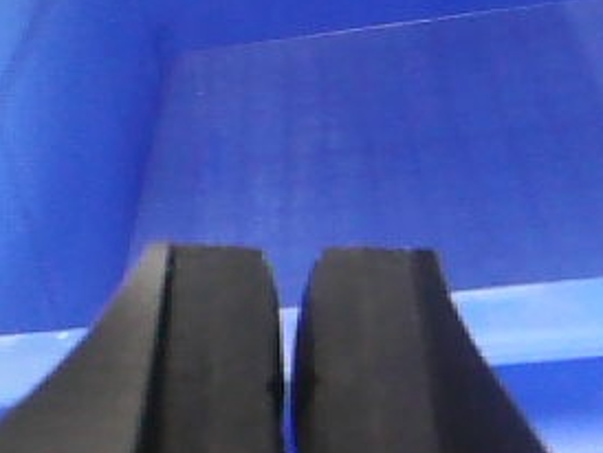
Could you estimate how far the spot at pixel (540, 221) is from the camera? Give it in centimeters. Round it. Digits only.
44

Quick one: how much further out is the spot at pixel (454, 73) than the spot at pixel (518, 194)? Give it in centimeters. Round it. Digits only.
9

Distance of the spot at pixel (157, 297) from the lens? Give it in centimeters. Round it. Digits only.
11

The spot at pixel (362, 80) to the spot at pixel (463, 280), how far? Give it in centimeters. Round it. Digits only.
16

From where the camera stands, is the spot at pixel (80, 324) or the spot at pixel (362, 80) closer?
spot at pixel (80, 324)

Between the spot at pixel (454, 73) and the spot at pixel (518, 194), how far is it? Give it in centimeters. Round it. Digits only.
11

